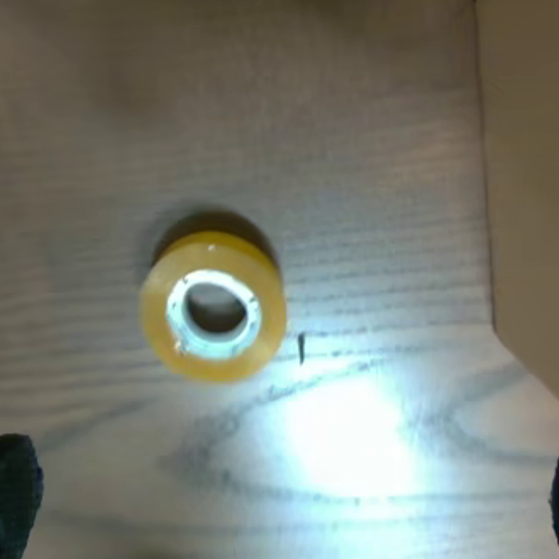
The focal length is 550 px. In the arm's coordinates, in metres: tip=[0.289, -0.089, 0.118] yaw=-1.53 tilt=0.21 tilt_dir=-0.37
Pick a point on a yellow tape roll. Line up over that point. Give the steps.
Yellow tape roll: at (209, 258)
Where the gripper would land: (263, 286)
Offset right in the image ≈ -0.020 m
Offset up in the image ≈ 0.011 m
Image right, in the arm's axes = (cos(yaw), sin(yaw)) = (cos(-1.53), sin(-1.53)) = (0.041, -0.999)
Image up, in the arm's axes = (-sin(yaw), cos(yaw)) = (0.999, 0.041)
Move = offset right × image right + offset up × image up = -0.020 × (0.041, -0.999) + 0.011 × (0.999, 0.041) = (0.010, 0.020) m
Target = tip + move = (0.289, -0.089) + (0.010, 0.020) = (0.299, -0.069) m
Length of the move = √(0.010² + 0.020²) = 0.022 m
Lined up before moving (within 0.02 m)? 0.022 ≥ 0.02, so no
